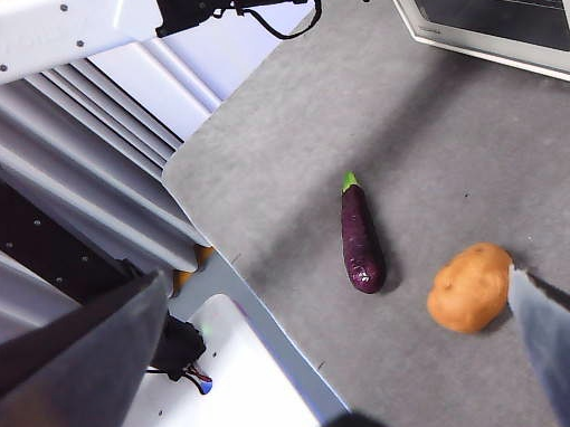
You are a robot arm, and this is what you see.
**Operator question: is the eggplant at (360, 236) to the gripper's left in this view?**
No

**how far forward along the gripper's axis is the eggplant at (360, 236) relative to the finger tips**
15.7 in

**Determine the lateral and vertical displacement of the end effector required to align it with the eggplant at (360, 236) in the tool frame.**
Right: 0.7 in; down: 7.4 in

